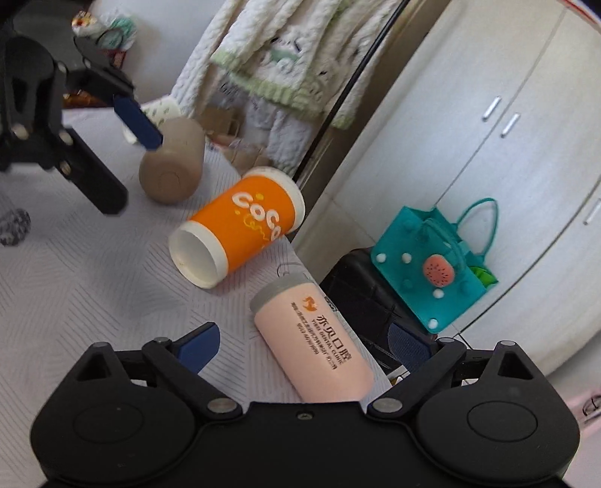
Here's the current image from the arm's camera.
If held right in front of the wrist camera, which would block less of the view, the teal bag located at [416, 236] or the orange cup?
the orange cup

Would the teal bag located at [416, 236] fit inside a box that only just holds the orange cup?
no

